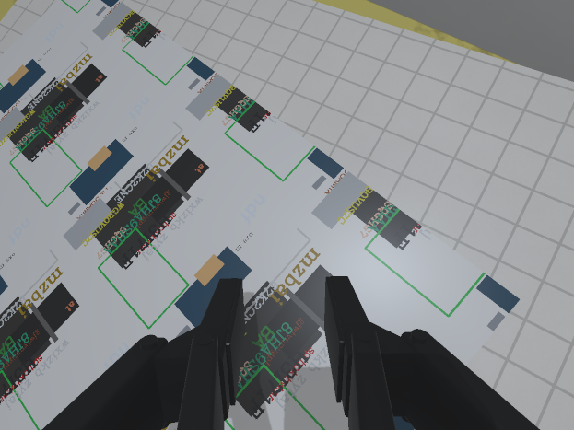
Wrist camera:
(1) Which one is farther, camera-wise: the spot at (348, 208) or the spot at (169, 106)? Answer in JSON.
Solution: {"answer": "spot at (169, 106)"}
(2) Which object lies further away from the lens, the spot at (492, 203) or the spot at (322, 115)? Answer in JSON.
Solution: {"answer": "spot at (322, 115)"}
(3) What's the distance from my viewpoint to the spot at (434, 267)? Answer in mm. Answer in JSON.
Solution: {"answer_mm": 147}
